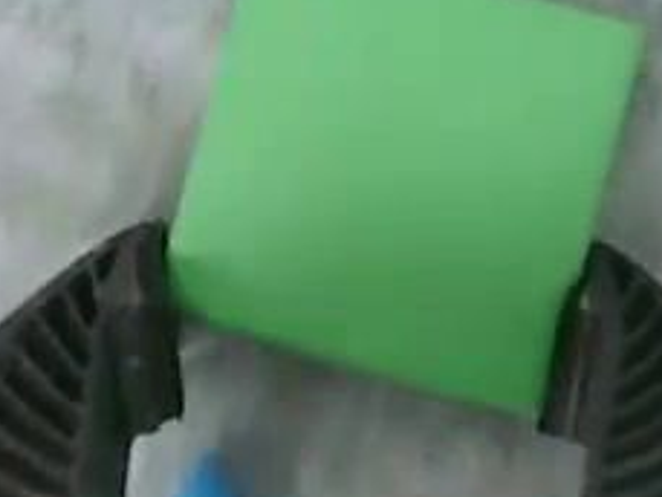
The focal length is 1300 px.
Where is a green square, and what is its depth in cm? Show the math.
Location: (406, 180)
Edge pixels: (205, 118), (592, 224)
Span in the image = √((592 - 205)² + (224 - 118)²) = 401 px
Physical span ≈ 3.5 cm
Distance from the camera = focal length · physical span / span in the image = 1300 · 3.5 / 401 = 11.3 cm
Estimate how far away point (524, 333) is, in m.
0.114
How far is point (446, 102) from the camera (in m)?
0.113
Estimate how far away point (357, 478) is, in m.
0.124
